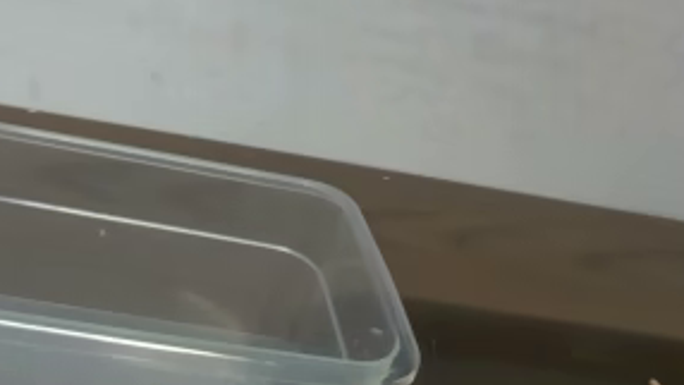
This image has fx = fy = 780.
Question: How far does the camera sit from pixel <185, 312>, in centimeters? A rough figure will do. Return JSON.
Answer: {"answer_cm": 36}

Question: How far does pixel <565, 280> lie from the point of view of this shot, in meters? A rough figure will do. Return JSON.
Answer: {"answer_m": 0.57}

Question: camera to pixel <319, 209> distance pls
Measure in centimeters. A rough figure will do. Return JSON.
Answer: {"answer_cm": 34}

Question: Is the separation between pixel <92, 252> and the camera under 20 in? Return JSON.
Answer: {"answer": true}

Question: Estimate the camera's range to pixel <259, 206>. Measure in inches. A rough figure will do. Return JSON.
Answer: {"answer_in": 13}

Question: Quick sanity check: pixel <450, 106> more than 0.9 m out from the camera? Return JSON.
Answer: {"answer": false}

